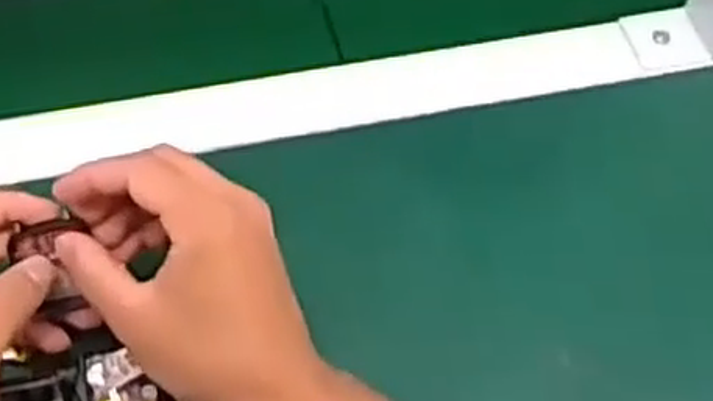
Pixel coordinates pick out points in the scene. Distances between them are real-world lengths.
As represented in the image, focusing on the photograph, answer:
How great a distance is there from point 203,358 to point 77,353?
9.2cm

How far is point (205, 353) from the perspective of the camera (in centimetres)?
43.5

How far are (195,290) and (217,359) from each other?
0.093 feet

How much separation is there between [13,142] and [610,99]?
462mm

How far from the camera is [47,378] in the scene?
19.46 inches

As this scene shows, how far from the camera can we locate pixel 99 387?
19.42 inches

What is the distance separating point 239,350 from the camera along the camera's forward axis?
0.434 meters

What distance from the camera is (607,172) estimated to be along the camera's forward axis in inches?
23.39

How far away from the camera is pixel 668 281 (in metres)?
0.575

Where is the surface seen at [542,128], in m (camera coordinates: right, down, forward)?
(0.096, -0.038, 0.590)

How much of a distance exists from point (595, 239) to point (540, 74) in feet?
0.398

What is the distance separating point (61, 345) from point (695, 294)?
0.312 metres

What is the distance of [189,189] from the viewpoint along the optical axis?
439 millimetres

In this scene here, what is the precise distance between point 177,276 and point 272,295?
39 millimetres

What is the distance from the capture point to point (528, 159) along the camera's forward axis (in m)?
0.588

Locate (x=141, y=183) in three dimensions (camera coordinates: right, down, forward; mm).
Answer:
(-87, -7, 440)

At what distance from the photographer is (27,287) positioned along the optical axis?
462mm

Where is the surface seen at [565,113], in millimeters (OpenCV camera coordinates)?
(108, -46, 593)
